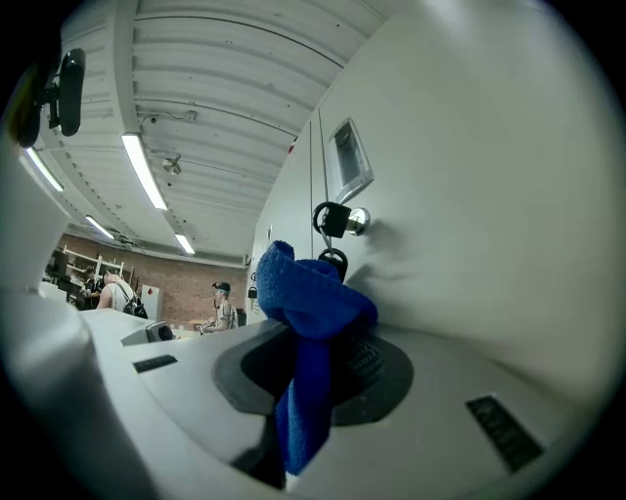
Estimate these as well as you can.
lens-to-surface at (x=385, y=201) distance: 9 centimetres
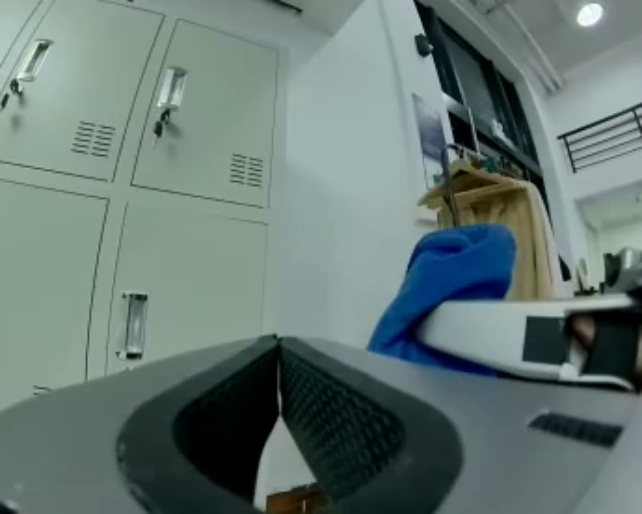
lens-to-surface at (x=479, y=336) distance: 12 centimetres
